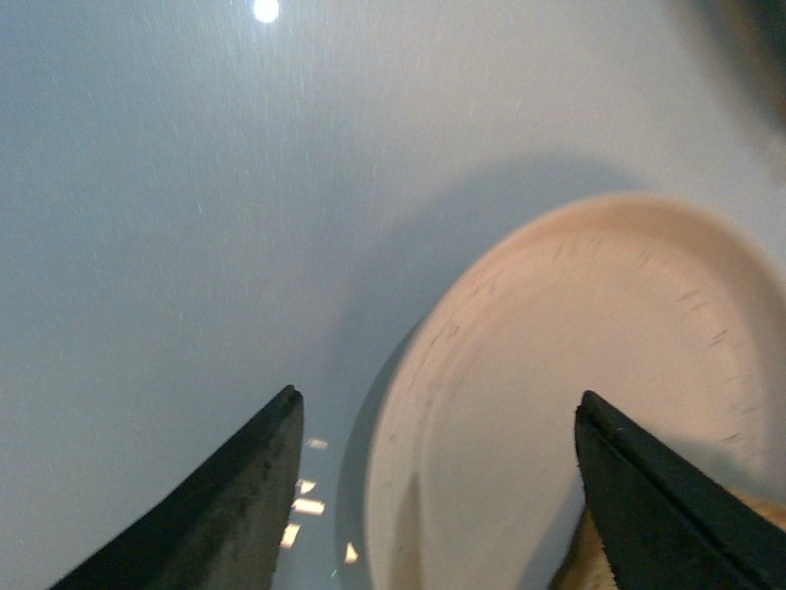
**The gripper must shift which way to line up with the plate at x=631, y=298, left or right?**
Should be right.

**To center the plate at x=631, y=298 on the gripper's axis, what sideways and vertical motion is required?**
It's 96 mm right and 36 mm down in the gripper's frame.

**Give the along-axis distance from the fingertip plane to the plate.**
I'd say 108 mm.

